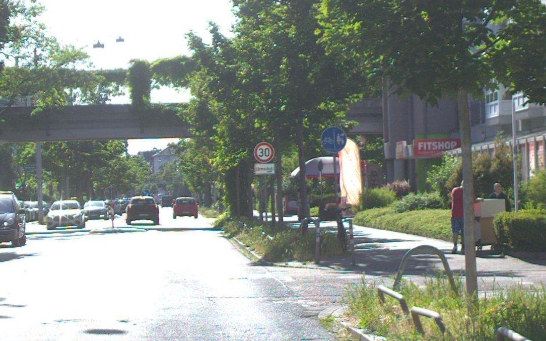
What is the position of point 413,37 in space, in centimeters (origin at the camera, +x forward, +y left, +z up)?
(1642, -132, 125)

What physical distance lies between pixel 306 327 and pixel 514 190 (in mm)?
19982

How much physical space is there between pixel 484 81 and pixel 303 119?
2977cm

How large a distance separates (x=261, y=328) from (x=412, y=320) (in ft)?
8.47

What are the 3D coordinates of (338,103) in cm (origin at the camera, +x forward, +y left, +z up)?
(4693, -176, 180)

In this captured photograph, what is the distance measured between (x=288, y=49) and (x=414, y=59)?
92.2 ft

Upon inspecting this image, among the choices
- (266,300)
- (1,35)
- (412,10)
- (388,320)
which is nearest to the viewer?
(412,10)

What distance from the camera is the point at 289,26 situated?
137 ft

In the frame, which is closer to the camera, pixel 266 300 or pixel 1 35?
pixel 266 300

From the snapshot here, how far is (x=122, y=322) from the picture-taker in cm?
2033

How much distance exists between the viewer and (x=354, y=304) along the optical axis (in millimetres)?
23367

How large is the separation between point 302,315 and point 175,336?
2.98m

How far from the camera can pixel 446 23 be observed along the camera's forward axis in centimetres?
1592

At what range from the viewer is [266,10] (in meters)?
40.5

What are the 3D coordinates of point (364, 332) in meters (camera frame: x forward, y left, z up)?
(18.46, -0.98, -1.72)

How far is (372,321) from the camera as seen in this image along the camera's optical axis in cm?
1908

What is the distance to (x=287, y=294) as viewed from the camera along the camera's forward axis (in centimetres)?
2516

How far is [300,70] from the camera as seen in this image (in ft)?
135

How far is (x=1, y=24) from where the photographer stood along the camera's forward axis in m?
55.6

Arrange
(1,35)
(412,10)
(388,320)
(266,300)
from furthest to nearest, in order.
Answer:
(1,35), (266,300), (388,320), (412,10)

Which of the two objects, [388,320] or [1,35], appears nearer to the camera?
[388,320]

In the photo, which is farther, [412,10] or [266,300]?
[266,300]

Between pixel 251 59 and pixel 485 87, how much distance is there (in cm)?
3147
